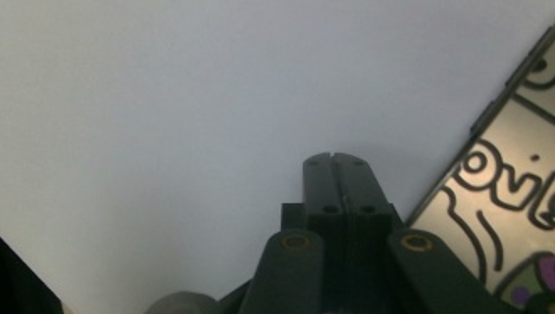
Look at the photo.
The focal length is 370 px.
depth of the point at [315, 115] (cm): 12.5
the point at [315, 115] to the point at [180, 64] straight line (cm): 5.5
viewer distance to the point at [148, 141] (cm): 13.7
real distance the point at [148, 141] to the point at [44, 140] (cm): 4.4
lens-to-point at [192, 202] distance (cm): 12.9
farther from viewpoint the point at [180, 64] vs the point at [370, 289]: point at [180, 64]
